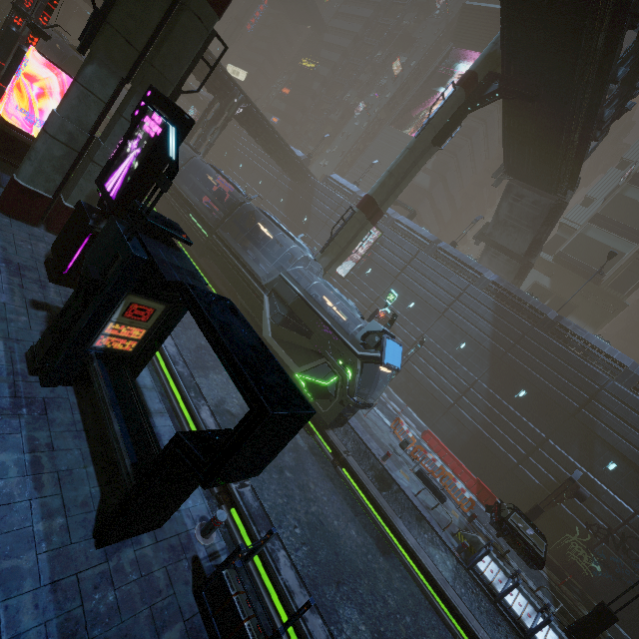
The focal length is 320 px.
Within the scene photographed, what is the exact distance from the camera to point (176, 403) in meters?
10.0

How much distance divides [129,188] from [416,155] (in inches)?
694

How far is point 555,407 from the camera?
23.9 m

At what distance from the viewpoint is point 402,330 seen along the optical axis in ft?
101

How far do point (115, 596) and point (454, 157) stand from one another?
5694 centimetres

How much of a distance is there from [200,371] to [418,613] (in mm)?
11124

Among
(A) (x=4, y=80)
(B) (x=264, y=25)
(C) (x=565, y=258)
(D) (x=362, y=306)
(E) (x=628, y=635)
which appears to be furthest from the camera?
(B) (x=264, y=25)

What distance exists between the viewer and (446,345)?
28750 mm

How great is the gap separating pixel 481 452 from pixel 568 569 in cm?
833

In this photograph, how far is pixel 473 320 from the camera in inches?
1099

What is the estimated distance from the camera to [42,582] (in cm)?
423

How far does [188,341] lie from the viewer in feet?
45.8

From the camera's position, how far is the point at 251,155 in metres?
49.1

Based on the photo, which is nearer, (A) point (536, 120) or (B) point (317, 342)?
(B) point (317, 342)

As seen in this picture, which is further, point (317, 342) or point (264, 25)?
point (264, 25)

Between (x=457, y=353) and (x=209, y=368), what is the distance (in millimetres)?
22386

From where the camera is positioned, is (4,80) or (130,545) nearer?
(130,545)

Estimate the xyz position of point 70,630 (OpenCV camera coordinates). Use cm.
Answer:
(-317, 395, 406)

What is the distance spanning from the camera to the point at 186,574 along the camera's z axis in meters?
5.49

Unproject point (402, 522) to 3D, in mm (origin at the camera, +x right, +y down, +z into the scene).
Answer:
(3298, 8039, 12641)

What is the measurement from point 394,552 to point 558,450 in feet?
60.0

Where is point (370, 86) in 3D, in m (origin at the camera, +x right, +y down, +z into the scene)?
(9.23, -41.87, 57.38)

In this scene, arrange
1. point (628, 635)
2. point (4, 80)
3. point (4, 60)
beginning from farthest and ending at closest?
point (628, 635) → point (4, 60) → point (4, 80)
